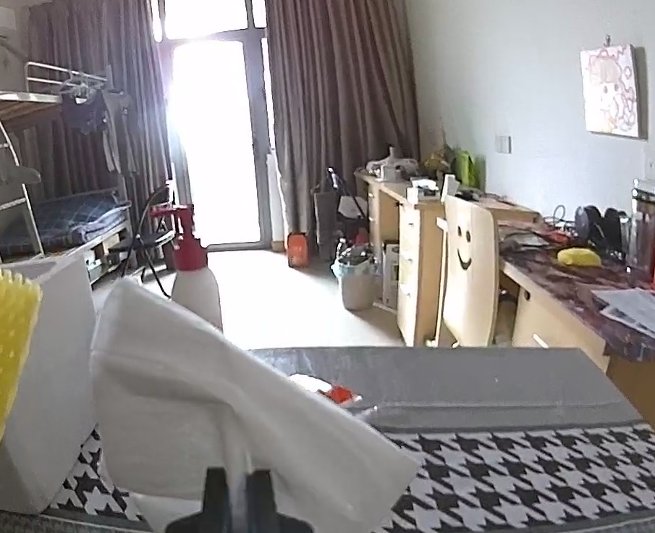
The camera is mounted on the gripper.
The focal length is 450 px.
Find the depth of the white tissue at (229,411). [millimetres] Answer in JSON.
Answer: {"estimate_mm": 116}
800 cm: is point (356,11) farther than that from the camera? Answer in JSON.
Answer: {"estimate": false}
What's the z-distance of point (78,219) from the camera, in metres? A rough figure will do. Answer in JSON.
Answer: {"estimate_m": 2.91}
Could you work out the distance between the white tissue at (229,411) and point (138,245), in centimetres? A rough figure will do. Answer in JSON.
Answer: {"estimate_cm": 301}
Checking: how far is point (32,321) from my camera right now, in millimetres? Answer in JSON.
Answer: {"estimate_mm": 147}
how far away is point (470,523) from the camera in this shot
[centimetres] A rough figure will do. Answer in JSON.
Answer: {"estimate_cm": 27}
